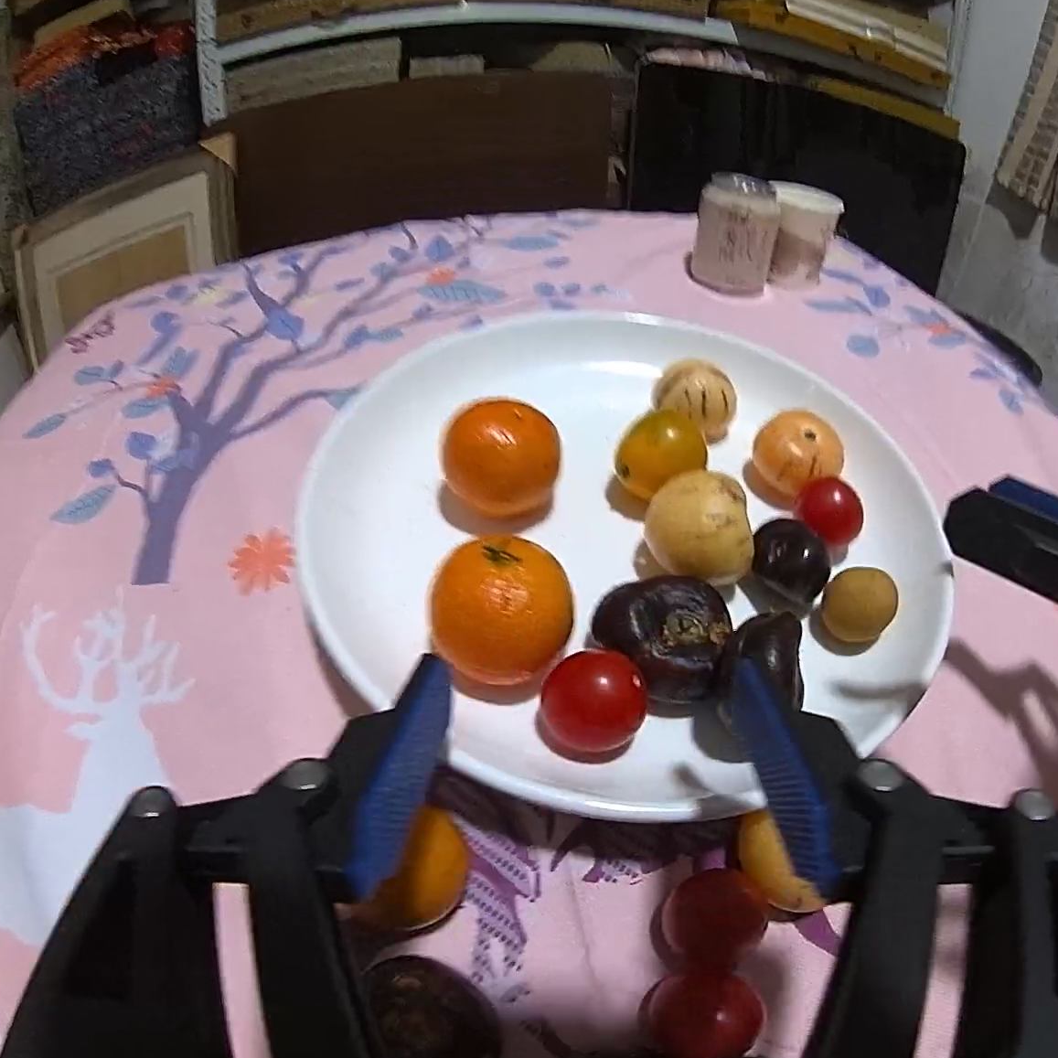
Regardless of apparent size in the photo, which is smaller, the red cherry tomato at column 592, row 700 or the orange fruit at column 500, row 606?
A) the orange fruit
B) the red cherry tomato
B)
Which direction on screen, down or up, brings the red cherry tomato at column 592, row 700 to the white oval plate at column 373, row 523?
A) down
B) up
B)
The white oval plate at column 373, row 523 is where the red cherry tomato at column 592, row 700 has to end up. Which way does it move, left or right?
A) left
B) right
A)
